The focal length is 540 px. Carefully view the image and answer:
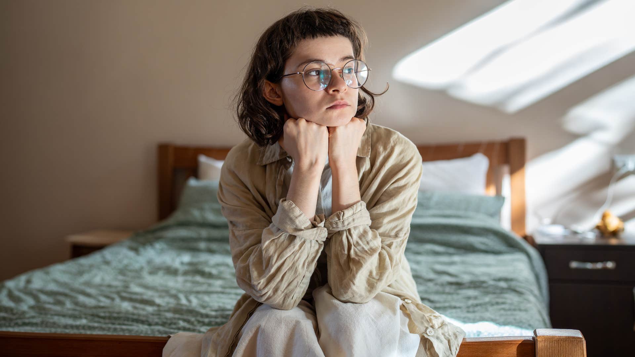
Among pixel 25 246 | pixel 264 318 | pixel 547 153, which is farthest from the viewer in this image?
pixel 25 246

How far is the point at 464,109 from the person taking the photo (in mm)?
2783

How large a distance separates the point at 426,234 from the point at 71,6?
7.95 feet

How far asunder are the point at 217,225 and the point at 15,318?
3.57 feet

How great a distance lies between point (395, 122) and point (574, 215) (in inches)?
39.4

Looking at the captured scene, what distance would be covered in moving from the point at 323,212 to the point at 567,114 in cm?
193

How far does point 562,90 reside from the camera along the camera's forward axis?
2654 mm

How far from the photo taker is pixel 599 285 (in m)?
2.24

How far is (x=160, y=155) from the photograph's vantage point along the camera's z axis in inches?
121

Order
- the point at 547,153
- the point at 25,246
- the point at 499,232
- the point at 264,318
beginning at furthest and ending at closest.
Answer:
1. the point at 25,246
2. the point at 547,153
3. the point at 499,232
4. the point at 264,318

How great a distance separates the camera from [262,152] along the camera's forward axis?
4.17 ft

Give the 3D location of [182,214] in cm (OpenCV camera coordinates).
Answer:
(-66, 18, 265)

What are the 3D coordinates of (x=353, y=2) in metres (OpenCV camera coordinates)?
(0.19, -0.92, 2.83)

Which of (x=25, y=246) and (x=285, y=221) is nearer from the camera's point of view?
(x=285, y=221)

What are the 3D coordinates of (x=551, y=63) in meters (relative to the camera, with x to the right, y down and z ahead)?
(1.13, -0.56, 2.63)

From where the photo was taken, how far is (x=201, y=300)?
175 centimetres

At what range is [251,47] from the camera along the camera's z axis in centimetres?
301

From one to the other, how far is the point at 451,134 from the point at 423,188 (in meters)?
0.39

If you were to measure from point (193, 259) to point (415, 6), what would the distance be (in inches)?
65.9

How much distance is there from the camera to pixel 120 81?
314 centimetres

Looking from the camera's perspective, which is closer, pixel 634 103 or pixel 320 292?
pixel 320 292

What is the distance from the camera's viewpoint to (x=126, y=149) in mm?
3170
